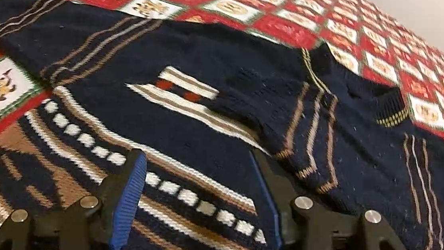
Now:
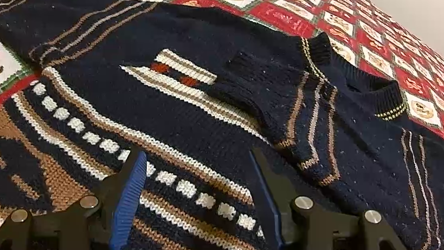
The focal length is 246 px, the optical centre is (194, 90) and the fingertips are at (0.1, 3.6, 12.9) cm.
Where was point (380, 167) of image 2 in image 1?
[381, 173]
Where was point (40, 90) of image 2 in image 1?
[51, 108]
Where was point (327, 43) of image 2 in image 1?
[328, 53]
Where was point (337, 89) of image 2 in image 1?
[337, 98]
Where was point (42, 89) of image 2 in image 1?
[54, 107]
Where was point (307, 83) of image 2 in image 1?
[307, 94]
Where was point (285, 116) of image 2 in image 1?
[284, 127]
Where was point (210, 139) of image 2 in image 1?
[211, 151]
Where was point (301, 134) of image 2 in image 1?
[300, 144]
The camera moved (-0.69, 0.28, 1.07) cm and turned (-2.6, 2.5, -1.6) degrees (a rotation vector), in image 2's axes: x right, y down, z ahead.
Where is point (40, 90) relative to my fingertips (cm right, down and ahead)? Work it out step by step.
In image 1: (51, 108)
Lens distortion: too large to triangulate
Depth ≈ 14.0 cm
Right of the camera ≈ -10.3 cm
Down from the camera ≈ 0.0 cm
Offset = (right, down, depth) − fingertips = (-10.3, 0.0, 14.0) − (0.1, 3.6, 12.9) = (-10.4, -3.6, 1.1) cm
Between the fingers? no
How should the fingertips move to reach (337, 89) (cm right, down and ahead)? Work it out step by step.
In image 1: (337, 98)
Lens distortion: large, but it has little effect on this depth
With the camera's turn undone = (337, 98) rotated by (2.6, -2.5, 1.6) degrees = (323, 91)
Shift in x = 323 − 337 = -14 px
Pixels from centre = 323 − 194 = 129 px
Depth = (focal length × move right − pixels from centre × move ahead) / shift = (246 × (-0.69) − 129 × 1.07) / (-14) = (-169.74 − 138.03) / (-14) = -307.77 / (-14) = 22.0 cm
Right of the camera ≈ 14.5 cm
Down from the camera ≈ -0.2 cm
Offset = (right, down, depth) − fingertips = (14.5, -0.2, 22.0) − (0.1, 3.6, 12.9) = (14.4, -3.8, 9.1) cm
Between the fingers? no
